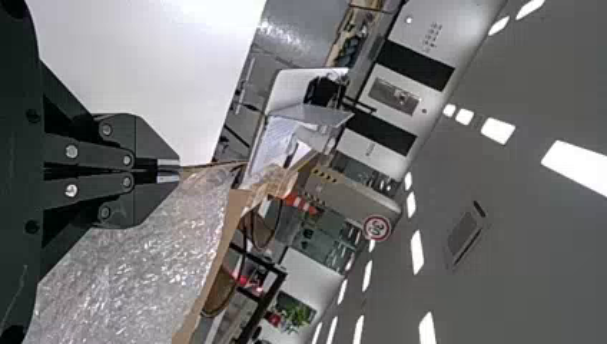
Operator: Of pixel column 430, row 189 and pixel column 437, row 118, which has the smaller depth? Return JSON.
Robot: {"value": "pixel column 430, row 189"}
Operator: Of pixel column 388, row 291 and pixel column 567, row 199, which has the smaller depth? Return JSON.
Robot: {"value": "pixel column 567, row 199"}
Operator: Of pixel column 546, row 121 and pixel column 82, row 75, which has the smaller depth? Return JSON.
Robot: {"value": "pixel column 82, row 75"}
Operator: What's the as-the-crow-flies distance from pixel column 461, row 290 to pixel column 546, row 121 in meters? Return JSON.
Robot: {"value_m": 2.18}
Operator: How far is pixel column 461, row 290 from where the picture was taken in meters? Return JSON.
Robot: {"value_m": 3.49}
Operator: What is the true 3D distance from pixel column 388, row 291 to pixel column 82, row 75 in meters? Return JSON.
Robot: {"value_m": 6.54}
